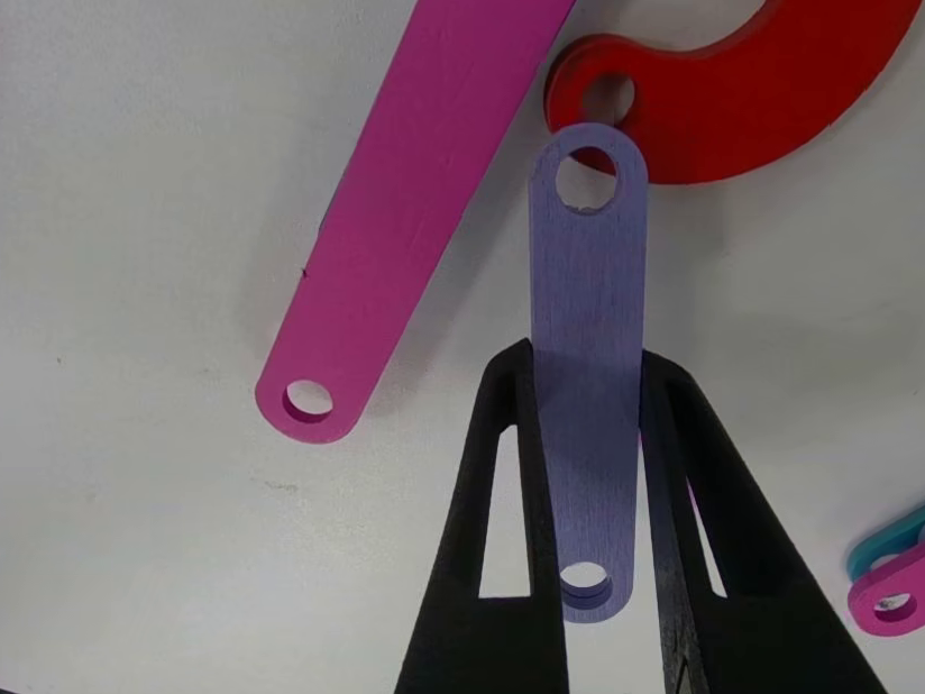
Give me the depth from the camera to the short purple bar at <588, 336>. ~0.115 m.
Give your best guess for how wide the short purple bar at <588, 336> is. ~0.017 m.
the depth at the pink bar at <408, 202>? ~0.118 m.
